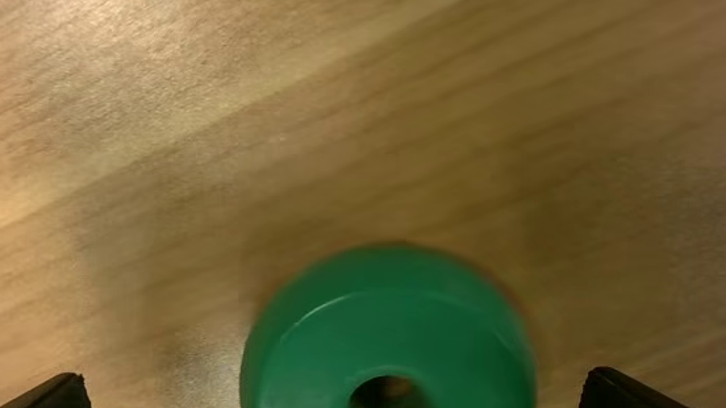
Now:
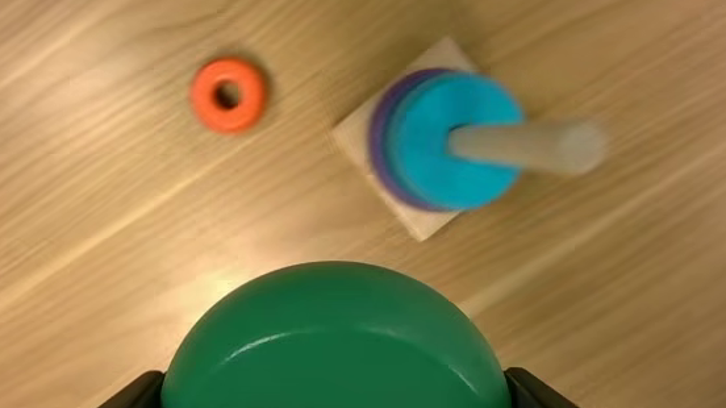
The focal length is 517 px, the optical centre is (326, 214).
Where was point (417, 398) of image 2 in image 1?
moved
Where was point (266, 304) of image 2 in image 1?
on the gripper
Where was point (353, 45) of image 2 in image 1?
out of view
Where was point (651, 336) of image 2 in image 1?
out of view
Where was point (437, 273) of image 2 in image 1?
out of view
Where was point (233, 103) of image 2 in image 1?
out of view
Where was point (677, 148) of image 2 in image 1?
out of view
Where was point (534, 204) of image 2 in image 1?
out of view
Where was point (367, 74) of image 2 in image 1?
out of view
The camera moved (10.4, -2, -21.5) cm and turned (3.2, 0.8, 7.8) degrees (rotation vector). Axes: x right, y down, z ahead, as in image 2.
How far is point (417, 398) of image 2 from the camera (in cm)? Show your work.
Same point in image 1: it moved, so can't triangulate
Depth ≈ 7.3 cm
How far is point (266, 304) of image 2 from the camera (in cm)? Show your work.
Same point in image 1: it moves with the camera, so can't triangulate
Depth ≈ 7.6 cm
